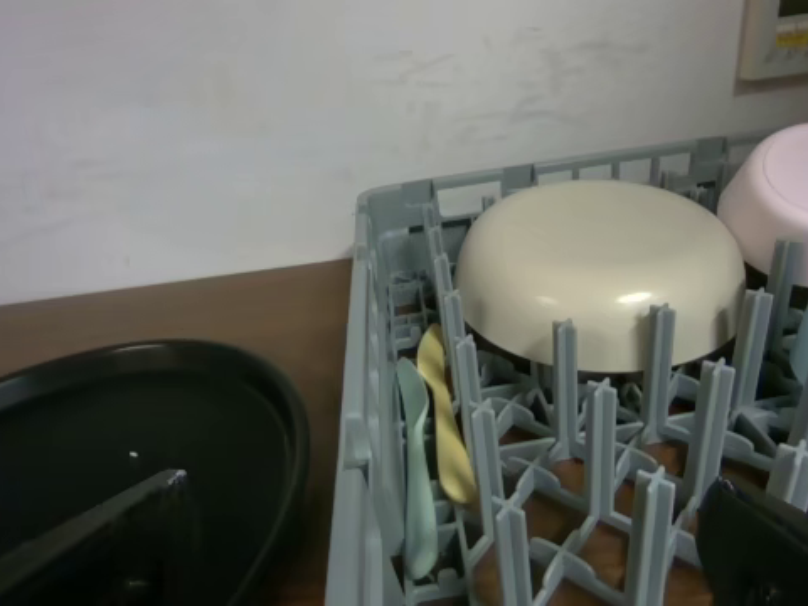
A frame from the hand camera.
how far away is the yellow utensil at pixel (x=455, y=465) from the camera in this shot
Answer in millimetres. 292 mm.
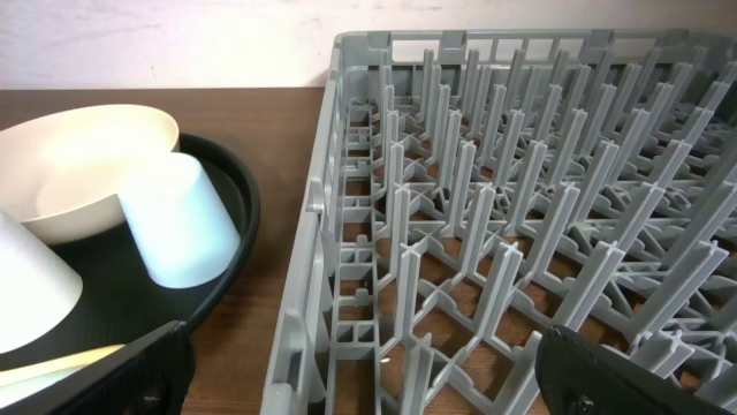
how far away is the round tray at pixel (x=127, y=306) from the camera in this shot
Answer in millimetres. 277 mm.
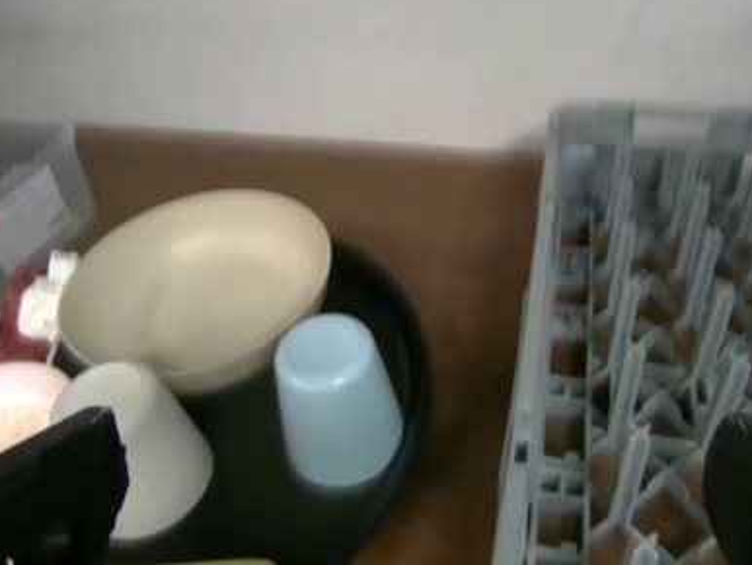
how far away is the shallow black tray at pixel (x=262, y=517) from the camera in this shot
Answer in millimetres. 370 mm.
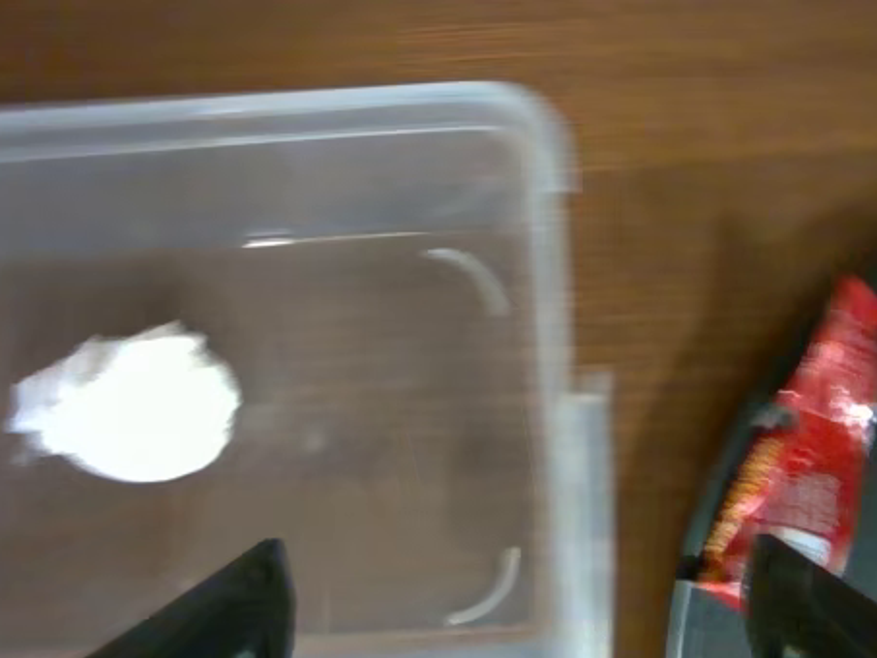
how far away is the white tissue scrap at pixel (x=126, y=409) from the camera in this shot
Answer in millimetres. 217 mm.
